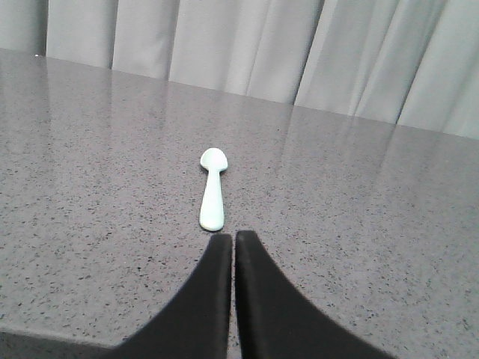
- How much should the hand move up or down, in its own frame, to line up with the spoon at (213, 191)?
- 8.7 centimeters down
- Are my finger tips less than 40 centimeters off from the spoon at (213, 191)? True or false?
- true
